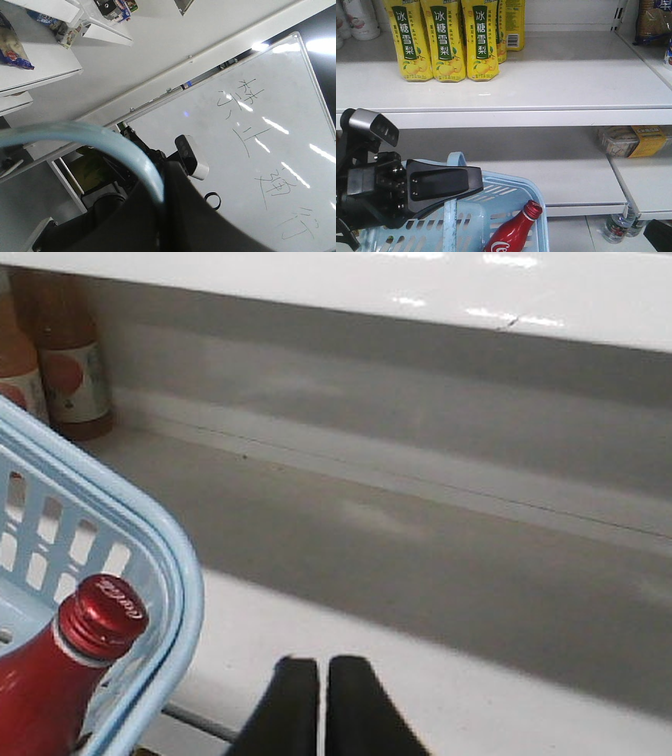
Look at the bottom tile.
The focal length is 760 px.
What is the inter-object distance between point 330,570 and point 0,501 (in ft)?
1.029

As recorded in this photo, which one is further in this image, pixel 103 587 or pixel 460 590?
pixel 460 590

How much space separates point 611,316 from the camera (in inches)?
10.76

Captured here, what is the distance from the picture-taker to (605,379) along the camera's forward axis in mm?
603

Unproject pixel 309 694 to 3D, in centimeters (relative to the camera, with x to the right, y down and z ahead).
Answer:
(-0.3, 2.6, 10.2)

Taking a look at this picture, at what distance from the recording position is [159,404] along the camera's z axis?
844mm

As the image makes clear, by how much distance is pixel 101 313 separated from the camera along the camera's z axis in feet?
2.663

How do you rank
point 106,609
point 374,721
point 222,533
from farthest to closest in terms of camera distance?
point 222,533 → point 106,609 → point 374,721

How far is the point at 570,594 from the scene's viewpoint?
59.4 cm

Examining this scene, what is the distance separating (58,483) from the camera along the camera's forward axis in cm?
29.9

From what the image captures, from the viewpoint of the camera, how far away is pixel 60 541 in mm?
343

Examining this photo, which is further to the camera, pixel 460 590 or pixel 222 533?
pixel 222 533

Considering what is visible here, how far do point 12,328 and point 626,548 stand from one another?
1.898 ft

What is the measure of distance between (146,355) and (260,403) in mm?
145

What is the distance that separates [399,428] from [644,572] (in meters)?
0.244

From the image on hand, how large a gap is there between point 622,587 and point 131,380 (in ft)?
1.803

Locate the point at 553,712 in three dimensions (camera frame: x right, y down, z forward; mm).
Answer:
(137, 131, 481)

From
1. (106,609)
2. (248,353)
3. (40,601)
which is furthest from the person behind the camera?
(248,353)

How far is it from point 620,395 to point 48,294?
535 millimetres

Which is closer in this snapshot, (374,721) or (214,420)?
(374,721)

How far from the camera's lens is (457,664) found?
0.522 m

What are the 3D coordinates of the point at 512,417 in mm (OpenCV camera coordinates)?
(149, -73, 651)

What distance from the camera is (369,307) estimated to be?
0.313 metres
